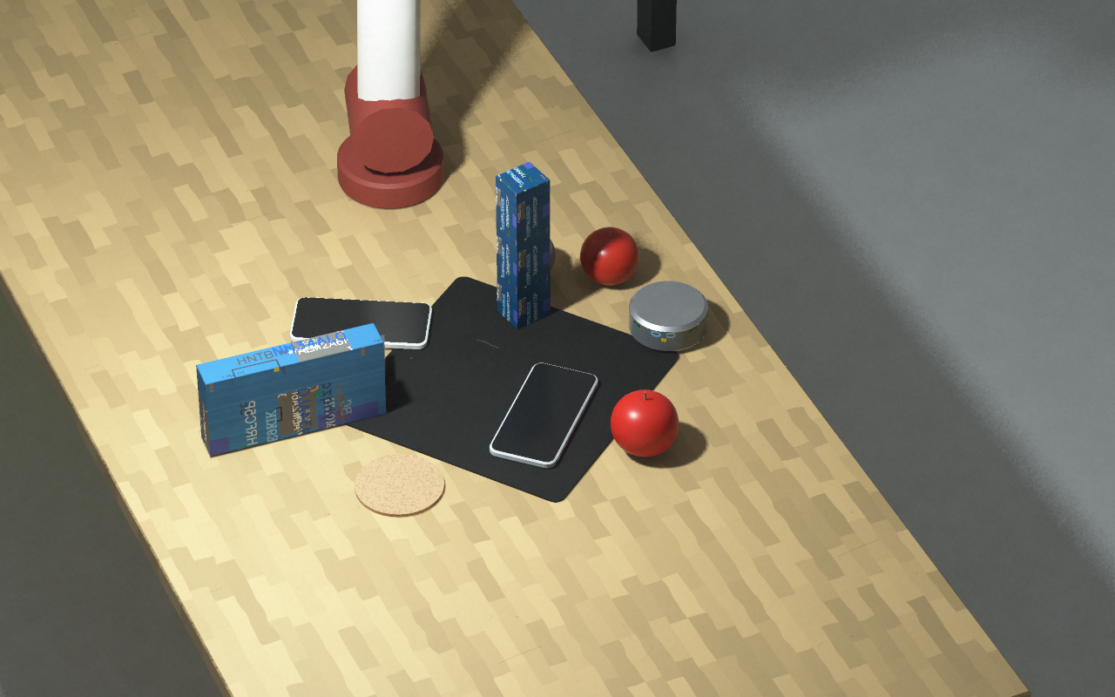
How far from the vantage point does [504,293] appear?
14.827 feet

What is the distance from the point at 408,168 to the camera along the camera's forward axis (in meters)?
4.665

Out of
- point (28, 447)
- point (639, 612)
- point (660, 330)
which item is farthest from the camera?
point (28, 447)

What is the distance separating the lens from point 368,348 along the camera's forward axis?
14.292 feet

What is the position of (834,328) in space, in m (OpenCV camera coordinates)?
(0.364, -0.026, 5.522)

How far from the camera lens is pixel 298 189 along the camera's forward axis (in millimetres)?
4717

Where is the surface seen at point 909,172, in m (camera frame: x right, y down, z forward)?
(0.485, -0.243, 5.775)

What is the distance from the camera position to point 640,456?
435.7 centimetres

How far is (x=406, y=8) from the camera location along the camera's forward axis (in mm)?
4546

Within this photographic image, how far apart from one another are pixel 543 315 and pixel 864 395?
97.5 cm

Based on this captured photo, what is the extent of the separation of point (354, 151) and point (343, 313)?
20.8 centimetres

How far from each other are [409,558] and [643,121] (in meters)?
1.711

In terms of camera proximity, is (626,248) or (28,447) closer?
(626,248)

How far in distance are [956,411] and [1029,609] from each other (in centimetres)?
37.0

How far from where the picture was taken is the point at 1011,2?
6.078 meters

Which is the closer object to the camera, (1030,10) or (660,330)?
(660,330)

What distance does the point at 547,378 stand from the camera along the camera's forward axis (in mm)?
4454

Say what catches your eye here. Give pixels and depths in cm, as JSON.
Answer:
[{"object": "box", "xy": [523, 245], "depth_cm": 445.7}, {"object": "coaster", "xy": [399, 485], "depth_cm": 433.6}]
